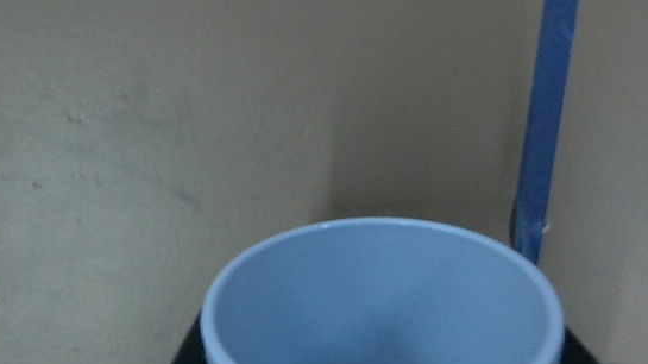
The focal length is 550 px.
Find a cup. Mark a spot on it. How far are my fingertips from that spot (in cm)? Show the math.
Where the fingertips would meet: at (370, 324), depth ≈ 16.0 cm
Cup: at (383, 332), depth ≈ 15.8 cm
Ahead = object depth − fingertip depth = 15.8 − 16.0 = -0.2 cm
Right of the fingertips ≈ 0.4 cm
Down from the fingertips ≈ 0.2 cm
Distance = √(ahead² + right² + down²) = √((-0.2)² + 0.4² + 0.2²) = 0.5 cm
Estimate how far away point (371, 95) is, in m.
0.167
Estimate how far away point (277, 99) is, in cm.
16.9
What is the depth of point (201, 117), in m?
0.171
